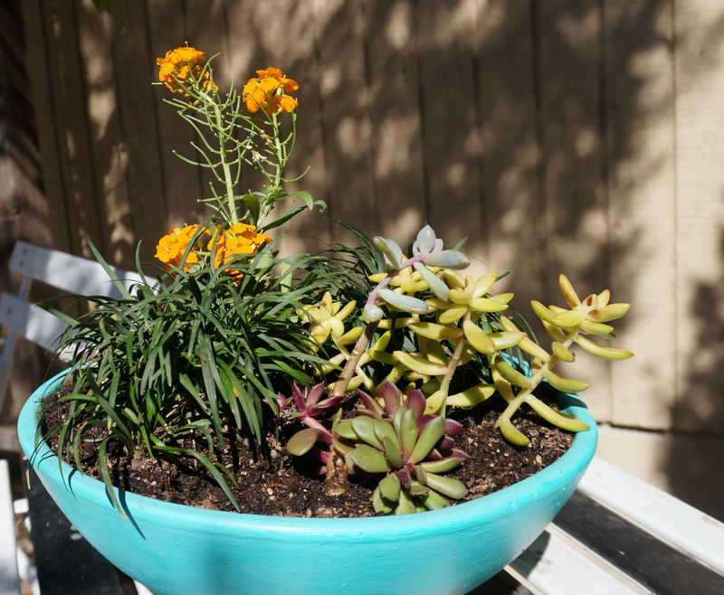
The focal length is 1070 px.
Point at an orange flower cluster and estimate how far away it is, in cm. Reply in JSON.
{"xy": [221, 240], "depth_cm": 80.9}
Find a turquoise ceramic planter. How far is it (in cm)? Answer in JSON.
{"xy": [308, 543], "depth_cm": 56.6}
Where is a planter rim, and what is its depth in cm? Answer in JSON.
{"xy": [312, 524], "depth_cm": 56.6}
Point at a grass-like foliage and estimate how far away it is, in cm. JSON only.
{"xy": [198, 354], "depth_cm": 66.9}
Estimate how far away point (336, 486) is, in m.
0.640
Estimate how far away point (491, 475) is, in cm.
65.6
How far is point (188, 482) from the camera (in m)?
0.642
